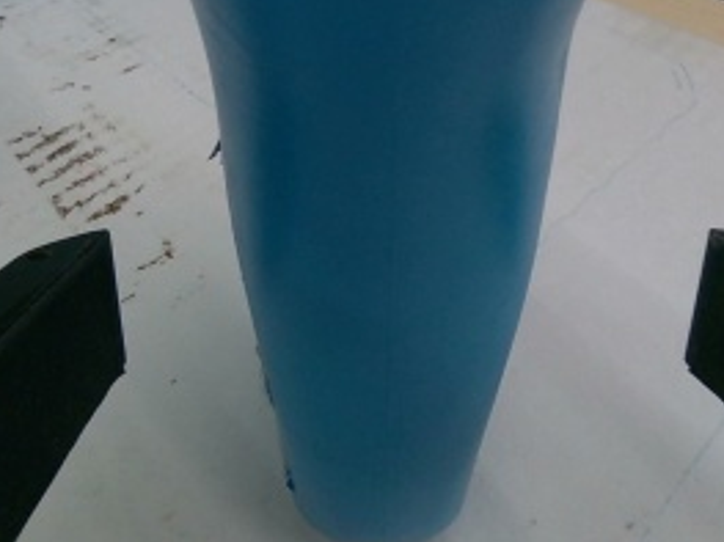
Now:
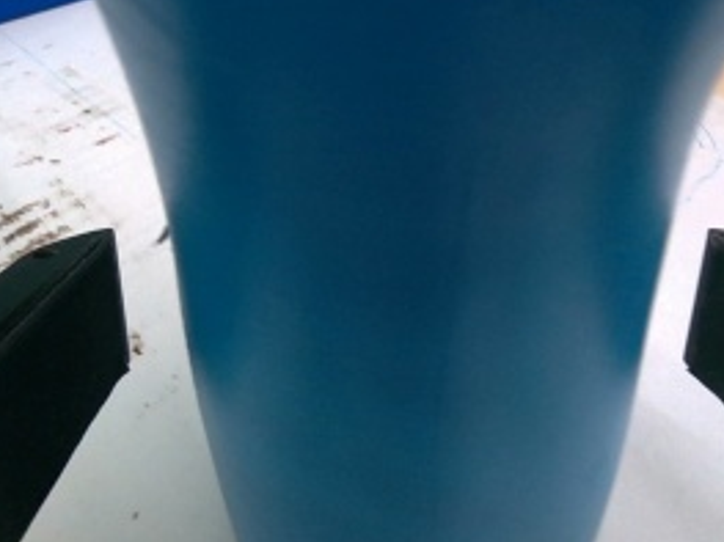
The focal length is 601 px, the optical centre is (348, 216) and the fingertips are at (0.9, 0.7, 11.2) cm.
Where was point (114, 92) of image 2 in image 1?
[137, 22]
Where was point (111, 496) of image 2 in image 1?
[153, 367]
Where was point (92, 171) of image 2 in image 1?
[120, 98]
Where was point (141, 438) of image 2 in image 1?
[176, 324]
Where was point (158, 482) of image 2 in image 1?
[193, 356]
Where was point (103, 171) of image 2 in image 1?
[131, 98]
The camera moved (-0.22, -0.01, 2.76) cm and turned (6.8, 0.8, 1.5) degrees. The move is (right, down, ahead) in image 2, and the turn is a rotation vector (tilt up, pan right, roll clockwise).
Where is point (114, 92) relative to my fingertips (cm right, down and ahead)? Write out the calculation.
Match in image 1: (137, 22)
Lens distortion: small
With the camera's turn undone = (137, 22) rotated by (-6.8, -0.8, -1.5) degrees = (130, 103)
Parallax in x = 130 - 114 = 16 px
Pixels from centre = 130 - 348 = -218 px
Depth = (focal length · move right - pixels from centre · move ahead) / parallax = (601 · (-0.22) - (-218) · 2.76) / 16 = (-132.22 - (-601.68)) / 16 = 469.46 / 16 = 29.3 cm
Right of the camera = (x - centre x) · depth / focal length = (114 - 348) · 29.3 / 601 = -11.4 cm
Down from the camera = (y - centre y) · depth / focal length = (92 - 216) · 29.3 / 601 = -6.0 cm
Offset = (right, down, depth) - fingertips = (-11.4, -6.0, 29.3) - (0.9, 0.7, 11.2) = (-12.3, -6.7, 18.1) cm
Would the fingertips close on that exact spot? no
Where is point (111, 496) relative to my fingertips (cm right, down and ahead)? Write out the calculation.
Match in image 1: (153, 367)
Lens distortion: small
With the camera's turn undone = (153, 367) rotated by (-6.8, -0.8, -1.5) degrees = (141, 452)
Parallax in y = 452 - 496 = -44 px
Pixels from centre = 452 - 216 = 236 px
Depth = (focal length · move down - pixels from centre · move ahead) / parallax = (601 · (-0.01) - 236 · 2.76) / (-44) = (-6.01 - 651.36) / (-44) = -657.37 / (-44) = 14.9 cm
Right of the camera = (x - centre x) · depth / focal length = (111 - 348) · 14.9 / 601 = -5.9 cm
Down from the camera = (y - centre y) · depth / focal length = (496 - 216) · 14.9 / 601 = 6.9 cm
Offset = (right, down, depth) - fingertips = (-5.9, 6.9, 14.9) - (0.9, 0.7, 11.2) = (-6.8, 6.2, 3.7) cm
Would the fingertips close on that exact spot? no
